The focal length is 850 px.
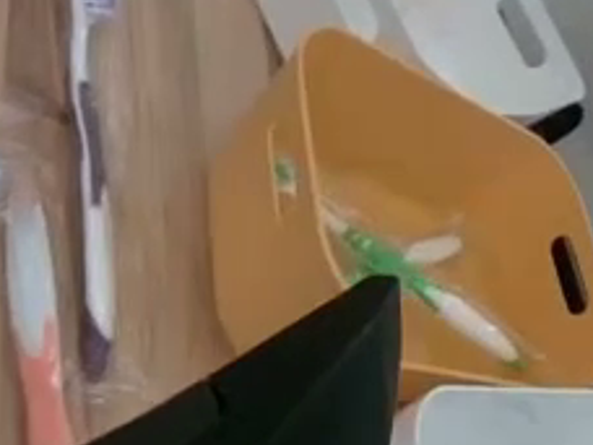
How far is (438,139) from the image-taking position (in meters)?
0.44

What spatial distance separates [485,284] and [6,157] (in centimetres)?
25.8

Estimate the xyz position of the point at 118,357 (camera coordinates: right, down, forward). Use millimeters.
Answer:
(-59, 47, 323)

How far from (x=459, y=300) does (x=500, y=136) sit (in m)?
0.09

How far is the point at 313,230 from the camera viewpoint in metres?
0.30

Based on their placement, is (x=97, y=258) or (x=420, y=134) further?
(x=420, y=134)

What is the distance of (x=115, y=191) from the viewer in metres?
0.36

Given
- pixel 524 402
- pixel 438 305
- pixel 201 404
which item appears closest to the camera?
pixel 201 404

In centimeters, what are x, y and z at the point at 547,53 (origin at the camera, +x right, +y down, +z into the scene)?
(17.2, -11.7, 56.0)

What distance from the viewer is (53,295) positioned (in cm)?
31.2

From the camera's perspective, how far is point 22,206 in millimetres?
323

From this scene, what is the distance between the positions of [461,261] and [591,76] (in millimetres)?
3167

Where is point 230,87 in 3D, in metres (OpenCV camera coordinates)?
(-0.030, -0.067, 0.431)

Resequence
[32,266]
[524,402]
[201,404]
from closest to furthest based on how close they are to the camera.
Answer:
[201,404], [32,266], [524,402]

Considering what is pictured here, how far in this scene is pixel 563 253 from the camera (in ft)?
1.48

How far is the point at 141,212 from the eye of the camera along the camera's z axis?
0.36m

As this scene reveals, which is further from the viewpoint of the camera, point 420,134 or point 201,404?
point 420,134

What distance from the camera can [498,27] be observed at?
574 millimetres

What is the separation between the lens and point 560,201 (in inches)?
17.97

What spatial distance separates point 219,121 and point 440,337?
5.87 inches

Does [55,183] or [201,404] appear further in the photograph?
[55,183]

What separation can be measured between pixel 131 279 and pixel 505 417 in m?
0.16

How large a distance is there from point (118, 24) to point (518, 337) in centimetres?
24.8
